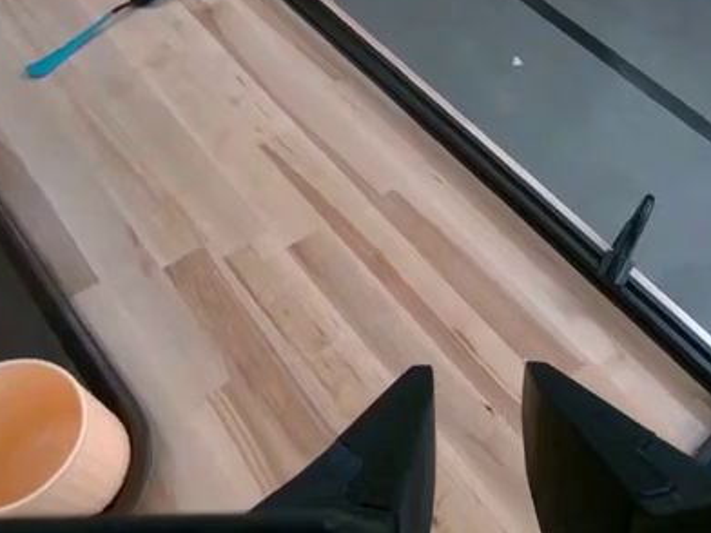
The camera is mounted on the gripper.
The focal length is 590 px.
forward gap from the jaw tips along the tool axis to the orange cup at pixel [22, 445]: 8.4 inches.
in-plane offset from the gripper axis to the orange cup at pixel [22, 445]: Left 10.3 inches / down 6.6 inches.
